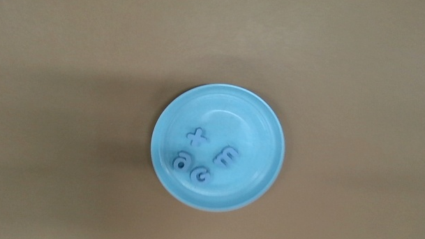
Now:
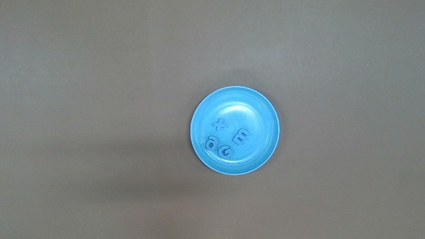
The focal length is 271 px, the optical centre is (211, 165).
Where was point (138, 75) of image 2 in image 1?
[73, 46]
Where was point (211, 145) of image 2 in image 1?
[181, 164]
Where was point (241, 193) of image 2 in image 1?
[218, 231]
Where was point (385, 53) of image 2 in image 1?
out of view
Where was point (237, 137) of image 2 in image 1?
[221, 158]
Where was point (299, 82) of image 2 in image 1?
[322, 89]
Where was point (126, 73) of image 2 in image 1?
[53, 39]
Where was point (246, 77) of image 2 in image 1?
[245, 70]
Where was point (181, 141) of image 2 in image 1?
[137, 154]
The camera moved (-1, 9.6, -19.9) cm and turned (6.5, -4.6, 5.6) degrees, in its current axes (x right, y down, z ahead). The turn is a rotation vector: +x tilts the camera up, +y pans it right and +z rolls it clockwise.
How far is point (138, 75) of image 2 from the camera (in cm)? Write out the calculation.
In image 1: (73, 46)
Lens distortion: small
Corrected for the turn = (73, 46) rotated by (-6.5, 4.6, -5.6) degrees = (95, 96)
Disparity in x = 95 - 138 = -43 px
Pixels from centre = 95 - 211 = -116 px
Depth = (focal length × move right - pixels from centre × move ahead) / disparity = (271 × (-1) - (-116) × (-19.9)) / (-43) = (-271 - 2308.4) / (-43) = -2579.4 / (-43) = 60.0 cm
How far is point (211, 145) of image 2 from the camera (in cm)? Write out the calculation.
In image 1: (181, 164)
Lens distortion: small
Corrected for the turn = (181, 164) rotated by (-6.5, 4.6, -5.6) degrees = (204, 197)
Disparity in y = 197 - 145 = 52 px
Pixels from centre = 197 - 165 = 32 px
Depth = (focal length × move down - pixels from centre × move ahead) / disparity = (271 × 9.6 - 32 × (-19.9)) / 52 = (2601.6 - (-636.8)) / 52 = 3238.4 / 52 = 62.3 cm
